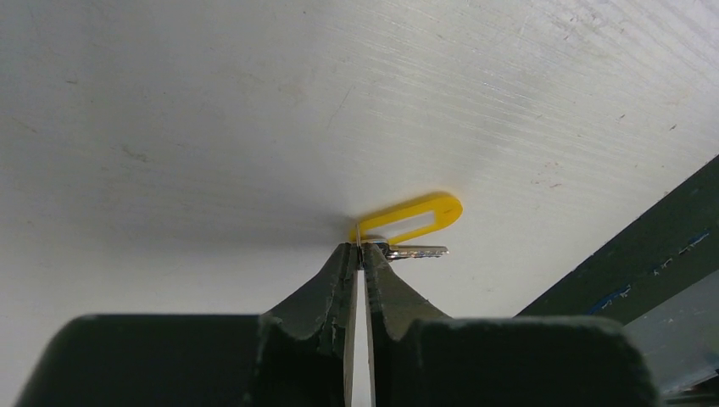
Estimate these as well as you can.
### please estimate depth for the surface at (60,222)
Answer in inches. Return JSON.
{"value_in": 4.9}

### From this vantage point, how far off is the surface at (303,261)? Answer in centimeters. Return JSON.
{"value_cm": 16.3}

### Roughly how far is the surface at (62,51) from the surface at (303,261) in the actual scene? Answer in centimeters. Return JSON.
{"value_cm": 10.8}

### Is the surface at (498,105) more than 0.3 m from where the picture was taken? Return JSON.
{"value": false}

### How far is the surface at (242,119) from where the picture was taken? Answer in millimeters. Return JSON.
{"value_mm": 110}

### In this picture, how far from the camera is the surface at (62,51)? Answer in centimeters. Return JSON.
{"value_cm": 8.8}

